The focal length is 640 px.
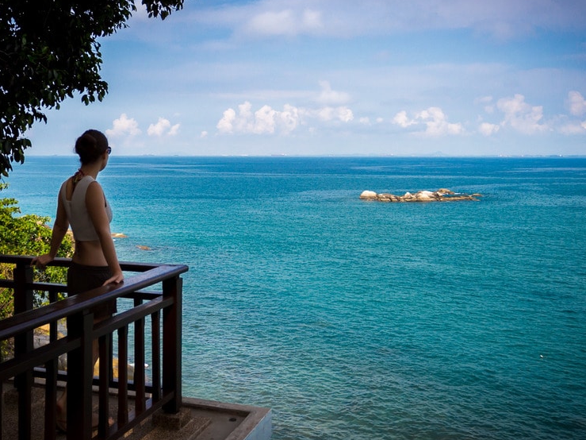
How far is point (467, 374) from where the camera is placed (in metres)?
16.1

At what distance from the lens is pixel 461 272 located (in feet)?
98.1

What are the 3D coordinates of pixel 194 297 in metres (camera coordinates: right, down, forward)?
(-3.45, 2.71, 22.34)

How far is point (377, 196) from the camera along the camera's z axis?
64728 mm

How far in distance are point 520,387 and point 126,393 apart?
44.9ft

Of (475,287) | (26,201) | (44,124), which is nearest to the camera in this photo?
(44,124)

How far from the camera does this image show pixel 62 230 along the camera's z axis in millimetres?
3724

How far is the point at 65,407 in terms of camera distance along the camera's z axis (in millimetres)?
3605

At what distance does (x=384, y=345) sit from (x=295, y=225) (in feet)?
89.4

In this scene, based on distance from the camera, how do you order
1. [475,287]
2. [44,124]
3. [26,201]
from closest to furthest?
[44,124]
[475,287]
[26,201]

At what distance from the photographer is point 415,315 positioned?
21.6m

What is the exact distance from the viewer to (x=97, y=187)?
3.28 m

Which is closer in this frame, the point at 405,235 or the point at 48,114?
the point at 48,114

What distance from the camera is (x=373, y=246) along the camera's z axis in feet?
118

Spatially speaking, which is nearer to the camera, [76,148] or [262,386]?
[76,148]

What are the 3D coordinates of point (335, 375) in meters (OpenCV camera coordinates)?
(0.98, 3.62, 15.07)

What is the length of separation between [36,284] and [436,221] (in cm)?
4545

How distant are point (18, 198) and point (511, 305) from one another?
54.4 metres

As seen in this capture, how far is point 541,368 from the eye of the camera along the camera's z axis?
55.5 ft

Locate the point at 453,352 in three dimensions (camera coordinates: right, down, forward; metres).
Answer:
(4.45, 3.65, 17.94)

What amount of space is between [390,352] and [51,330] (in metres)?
15.2

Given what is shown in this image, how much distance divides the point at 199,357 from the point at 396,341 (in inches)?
236

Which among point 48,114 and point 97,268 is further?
point 48,114
